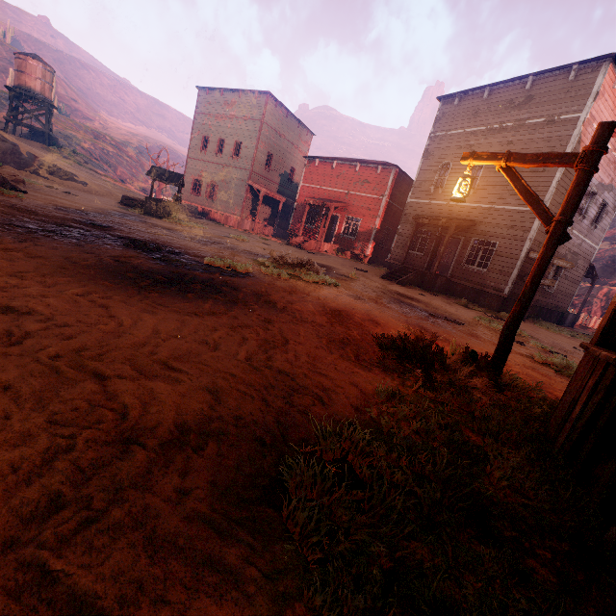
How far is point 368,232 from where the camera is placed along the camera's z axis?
22219 millimetres

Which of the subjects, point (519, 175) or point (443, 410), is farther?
point (519, 175)

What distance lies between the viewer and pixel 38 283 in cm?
325

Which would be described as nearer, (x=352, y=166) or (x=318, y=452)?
(x=318, y=452)

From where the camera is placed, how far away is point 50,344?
2.21 m

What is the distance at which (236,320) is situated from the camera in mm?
3848

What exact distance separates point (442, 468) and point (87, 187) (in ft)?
78.0

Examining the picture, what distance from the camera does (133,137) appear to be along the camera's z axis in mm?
67000

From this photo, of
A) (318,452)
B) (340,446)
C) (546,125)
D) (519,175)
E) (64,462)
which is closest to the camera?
(64,462)

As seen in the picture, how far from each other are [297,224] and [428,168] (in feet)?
36.1

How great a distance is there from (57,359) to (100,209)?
475 inches

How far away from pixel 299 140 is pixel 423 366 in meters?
32.2

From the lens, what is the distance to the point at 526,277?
14.0 m

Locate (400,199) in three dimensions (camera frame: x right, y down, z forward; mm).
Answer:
(7002, -8163, 23219)

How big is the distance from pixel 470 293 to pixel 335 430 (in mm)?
16473

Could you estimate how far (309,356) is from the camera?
11.1ft

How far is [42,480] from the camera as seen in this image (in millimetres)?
1262

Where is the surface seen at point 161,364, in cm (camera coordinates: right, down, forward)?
(-114, 44, 239)

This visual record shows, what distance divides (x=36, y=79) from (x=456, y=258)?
35766mm

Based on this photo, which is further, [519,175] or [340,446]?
[519,175]

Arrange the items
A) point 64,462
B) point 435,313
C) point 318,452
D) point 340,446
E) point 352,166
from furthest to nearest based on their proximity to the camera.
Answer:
point 352,166, point 435,313, point 340,446, point 318,452, point 64,462

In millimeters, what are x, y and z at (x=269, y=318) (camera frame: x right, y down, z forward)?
(-536, 143, 4344)

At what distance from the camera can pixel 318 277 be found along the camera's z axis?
29.3ft
